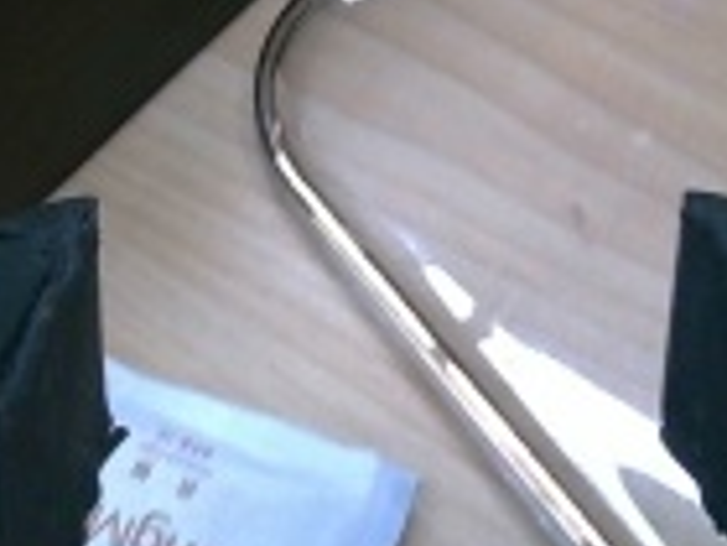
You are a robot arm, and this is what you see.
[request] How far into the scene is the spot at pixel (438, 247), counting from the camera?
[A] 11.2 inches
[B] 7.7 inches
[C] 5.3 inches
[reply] B
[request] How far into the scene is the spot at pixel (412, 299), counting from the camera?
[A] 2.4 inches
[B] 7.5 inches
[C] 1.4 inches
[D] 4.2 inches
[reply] B
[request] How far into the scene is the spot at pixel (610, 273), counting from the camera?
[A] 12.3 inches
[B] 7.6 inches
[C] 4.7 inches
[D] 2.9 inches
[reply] B
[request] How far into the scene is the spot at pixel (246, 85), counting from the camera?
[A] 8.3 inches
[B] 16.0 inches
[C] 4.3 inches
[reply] A
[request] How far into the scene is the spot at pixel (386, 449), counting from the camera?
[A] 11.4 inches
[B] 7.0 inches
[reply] B
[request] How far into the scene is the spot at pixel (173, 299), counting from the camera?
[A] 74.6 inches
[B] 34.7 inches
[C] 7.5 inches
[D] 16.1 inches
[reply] C
